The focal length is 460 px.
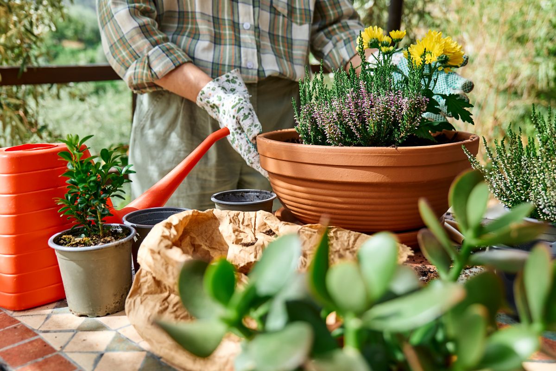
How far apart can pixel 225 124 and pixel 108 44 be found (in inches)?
19.7

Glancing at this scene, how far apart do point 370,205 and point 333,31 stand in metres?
0.97

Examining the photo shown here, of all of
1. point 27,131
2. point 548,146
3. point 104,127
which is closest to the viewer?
point 548,146

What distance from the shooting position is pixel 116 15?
129 cm

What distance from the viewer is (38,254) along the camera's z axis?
0.74 m

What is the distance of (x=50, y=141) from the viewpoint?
308cm

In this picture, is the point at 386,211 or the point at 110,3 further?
the point at 110,3

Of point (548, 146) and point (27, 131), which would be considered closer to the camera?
point (548, 146)

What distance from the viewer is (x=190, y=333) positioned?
0.33 metres

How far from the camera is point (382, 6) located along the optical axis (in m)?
3.97

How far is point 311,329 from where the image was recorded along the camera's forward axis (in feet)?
0.95

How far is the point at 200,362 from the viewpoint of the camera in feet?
1.76

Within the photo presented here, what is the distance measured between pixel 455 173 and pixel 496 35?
4184 mm

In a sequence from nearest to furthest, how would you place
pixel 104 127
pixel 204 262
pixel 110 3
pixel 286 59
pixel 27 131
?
pixel 204 262
pixel 110 3
pixel 286 59
pixel 27 131
pixel 104 127

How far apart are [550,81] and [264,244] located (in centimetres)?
485

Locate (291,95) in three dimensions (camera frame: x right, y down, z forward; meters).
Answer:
(0.05, -0.33, 1.70)

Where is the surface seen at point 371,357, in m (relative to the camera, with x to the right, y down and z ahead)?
(0.07, 0.12, 0.33)

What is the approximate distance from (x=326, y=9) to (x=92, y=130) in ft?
22.0

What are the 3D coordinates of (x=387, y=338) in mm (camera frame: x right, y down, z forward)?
(85, 119, 358)

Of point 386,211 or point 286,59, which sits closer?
point 386,211

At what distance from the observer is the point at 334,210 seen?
860mm

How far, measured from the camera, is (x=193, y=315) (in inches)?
14.5

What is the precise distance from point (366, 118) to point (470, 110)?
4070 millimetres
